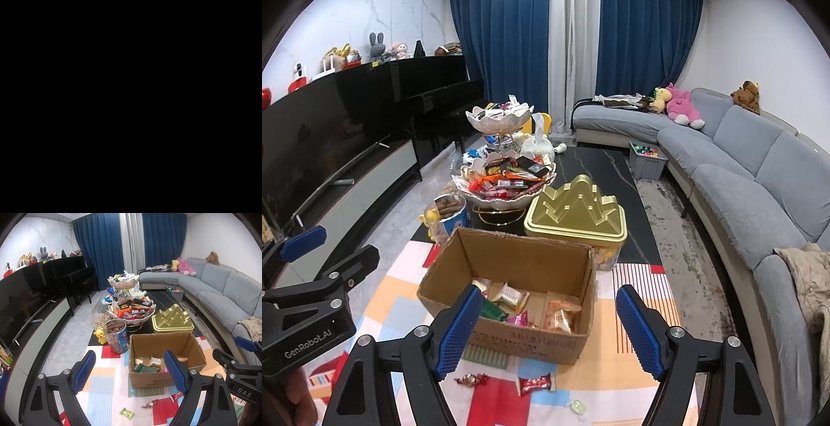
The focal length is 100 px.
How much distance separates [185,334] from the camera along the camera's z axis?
33.1 cm

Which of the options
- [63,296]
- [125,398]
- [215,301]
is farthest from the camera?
[63,296]

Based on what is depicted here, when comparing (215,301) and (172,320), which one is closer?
(172,320)

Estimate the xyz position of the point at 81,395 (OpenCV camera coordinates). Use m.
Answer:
(-0.198, 0.293, 0.300)

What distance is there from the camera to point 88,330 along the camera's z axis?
4.198ft

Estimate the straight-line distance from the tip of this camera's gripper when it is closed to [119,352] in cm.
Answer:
34.8

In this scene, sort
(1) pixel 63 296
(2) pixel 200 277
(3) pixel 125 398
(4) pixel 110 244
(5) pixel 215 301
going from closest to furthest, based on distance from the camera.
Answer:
(3) pixel 125 398 < (5) pixel 215 301 < (1) pixel 63 296 < (2) pixel 200 277 < (4) pixel 110 244

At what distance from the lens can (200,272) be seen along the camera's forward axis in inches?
61.63

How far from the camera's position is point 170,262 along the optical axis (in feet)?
7.166

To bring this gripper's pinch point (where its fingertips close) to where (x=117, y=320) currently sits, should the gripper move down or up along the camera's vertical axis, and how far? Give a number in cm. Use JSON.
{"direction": "up", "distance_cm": 5.1}

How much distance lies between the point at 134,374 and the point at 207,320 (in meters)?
1.481

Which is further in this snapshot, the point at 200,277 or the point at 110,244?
the point at 110,244

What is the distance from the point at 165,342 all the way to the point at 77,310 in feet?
6.286

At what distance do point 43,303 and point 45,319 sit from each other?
1.500 ft

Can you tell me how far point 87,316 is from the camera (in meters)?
1.585

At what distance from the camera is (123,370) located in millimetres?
398

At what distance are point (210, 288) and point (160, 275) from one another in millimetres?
974

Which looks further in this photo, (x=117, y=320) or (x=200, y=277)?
(x=200, y=277)

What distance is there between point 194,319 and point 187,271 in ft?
4.051

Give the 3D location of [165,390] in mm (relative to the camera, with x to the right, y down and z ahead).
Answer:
(135, 251, 306)

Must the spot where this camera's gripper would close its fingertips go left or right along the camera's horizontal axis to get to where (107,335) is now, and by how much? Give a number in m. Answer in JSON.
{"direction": "left", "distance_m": 0.092}

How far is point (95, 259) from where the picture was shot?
2080 mm

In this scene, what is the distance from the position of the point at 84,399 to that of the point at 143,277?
1.951 meters

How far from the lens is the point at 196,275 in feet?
5.576

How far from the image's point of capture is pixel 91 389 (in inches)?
12.94

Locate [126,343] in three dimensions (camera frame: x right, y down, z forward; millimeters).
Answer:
(-15, 88, 451)

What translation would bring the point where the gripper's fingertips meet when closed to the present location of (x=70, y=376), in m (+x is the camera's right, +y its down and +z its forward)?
(-0.049, 0.008, -0.066)
